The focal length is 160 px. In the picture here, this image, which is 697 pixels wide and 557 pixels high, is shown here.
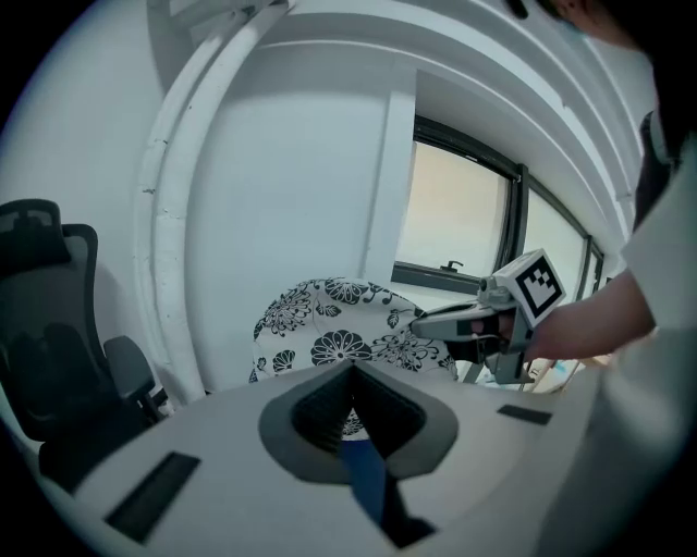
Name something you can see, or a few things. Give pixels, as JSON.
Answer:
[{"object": "cushion", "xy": [327, 326]}]

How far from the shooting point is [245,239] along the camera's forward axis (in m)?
0.53

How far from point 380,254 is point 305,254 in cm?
24.9

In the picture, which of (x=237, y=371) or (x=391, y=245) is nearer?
(x=391, y=245)

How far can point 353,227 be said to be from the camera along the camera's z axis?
52.1 cm

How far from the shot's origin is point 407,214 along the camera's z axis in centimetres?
83.9

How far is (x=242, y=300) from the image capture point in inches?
22.44

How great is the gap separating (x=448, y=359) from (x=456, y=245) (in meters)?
0.90

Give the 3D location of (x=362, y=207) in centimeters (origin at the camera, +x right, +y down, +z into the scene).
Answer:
(4.3, -23.2, 50.7)

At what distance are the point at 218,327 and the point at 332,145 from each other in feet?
2.81

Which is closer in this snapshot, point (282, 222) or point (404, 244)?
point (282, 222)

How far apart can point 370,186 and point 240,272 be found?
55.6cm

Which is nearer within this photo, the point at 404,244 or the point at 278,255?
the point at 278,255

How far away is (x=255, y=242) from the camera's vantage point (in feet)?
1.73

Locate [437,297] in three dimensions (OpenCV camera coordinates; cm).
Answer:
(52.4, 11.4, 90.3)

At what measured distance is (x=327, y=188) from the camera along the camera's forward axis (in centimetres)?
49.4

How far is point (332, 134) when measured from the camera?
0.45m

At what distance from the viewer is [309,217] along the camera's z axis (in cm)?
51.3
